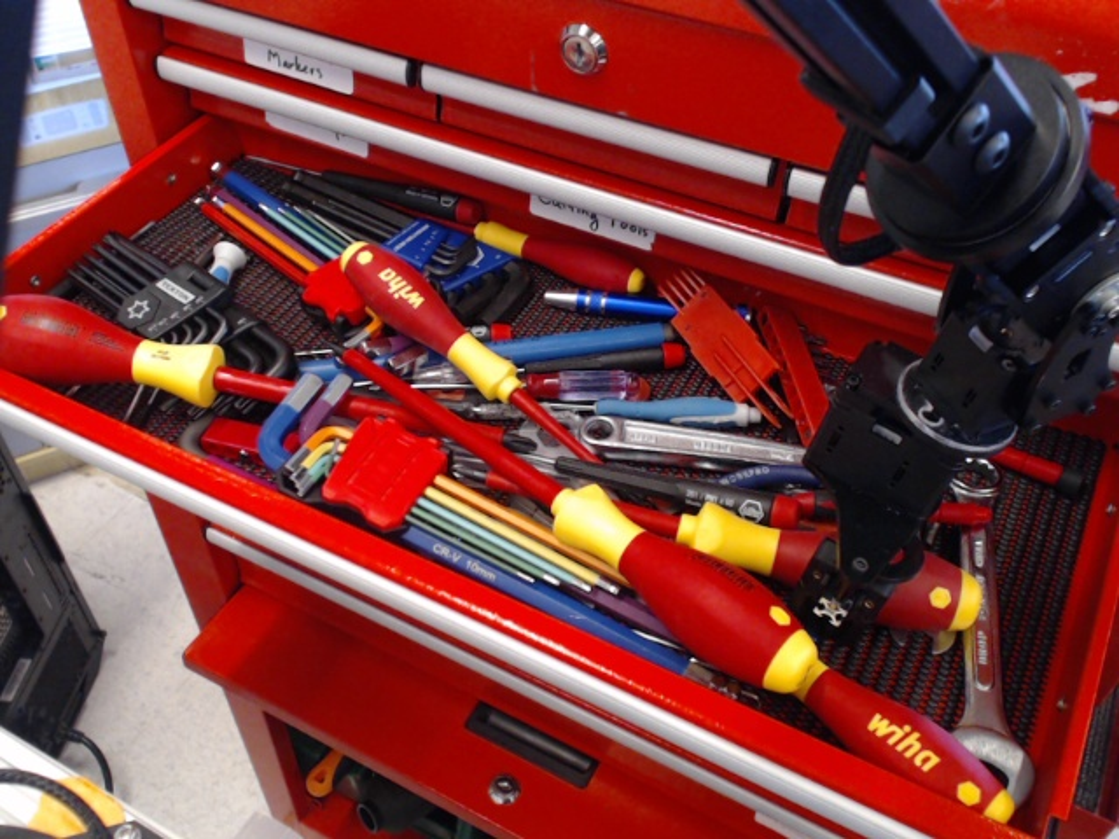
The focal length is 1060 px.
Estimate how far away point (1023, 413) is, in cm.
32.4
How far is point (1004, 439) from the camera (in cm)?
34.2
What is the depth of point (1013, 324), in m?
0.327
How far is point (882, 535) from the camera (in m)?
0.367
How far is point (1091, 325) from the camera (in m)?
0.291
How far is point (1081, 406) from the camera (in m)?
0.339
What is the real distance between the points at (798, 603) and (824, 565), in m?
0.029
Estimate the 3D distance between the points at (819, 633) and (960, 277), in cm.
15.4
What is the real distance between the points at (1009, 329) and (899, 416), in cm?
4.4
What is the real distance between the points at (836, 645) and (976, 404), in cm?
11.8
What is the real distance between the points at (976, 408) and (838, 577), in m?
0.079
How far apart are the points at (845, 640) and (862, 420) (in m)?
0.091
